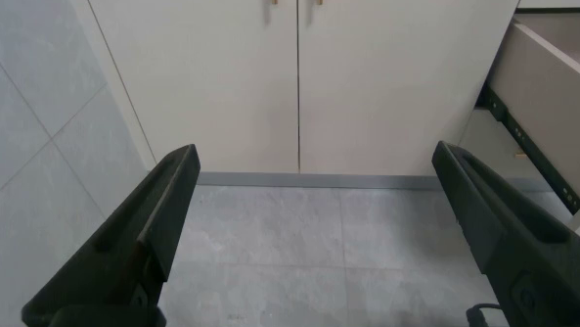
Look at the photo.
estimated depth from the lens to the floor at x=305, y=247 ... 30.7 inches
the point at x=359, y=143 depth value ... 29.3 inches
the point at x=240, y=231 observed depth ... 32.3 inches
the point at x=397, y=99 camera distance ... 25.7 inches
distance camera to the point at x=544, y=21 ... 22.8 inches
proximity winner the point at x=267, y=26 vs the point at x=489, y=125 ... The point at x=267, y=26
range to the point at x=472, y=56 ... 22.8 inches
